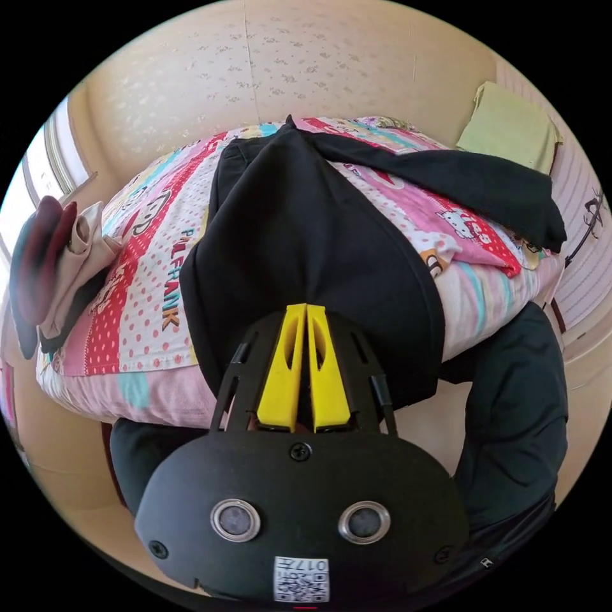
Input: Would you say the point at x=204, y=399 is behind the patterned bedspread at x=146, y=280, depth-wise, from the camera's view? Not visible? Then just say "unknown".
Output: Nope.
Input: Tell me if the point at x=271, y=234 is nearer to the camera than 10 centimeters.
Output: Nope.
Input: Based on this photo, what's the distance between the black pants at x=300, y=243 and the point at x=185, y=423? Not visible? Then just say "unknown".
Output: 29.3 centimeters.
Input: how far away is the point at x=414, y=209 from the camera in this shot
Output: 29.9 centimeters.
